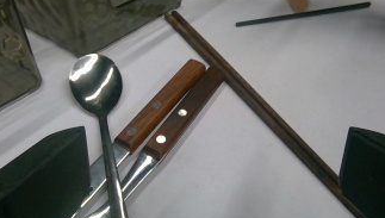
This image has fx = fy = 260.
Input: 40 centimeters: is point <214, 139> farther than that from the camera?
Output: No
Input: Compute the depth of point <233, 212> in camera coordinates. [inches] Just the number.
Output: 5.5
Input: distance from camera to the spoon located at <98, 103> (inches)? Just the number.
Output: 6.9
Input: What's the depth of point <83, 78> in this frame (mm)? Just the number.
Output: 182
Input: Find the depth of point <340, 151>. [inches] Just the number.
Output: 7.0
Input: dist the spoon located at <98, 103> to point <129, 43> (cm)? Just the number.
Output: 8.6
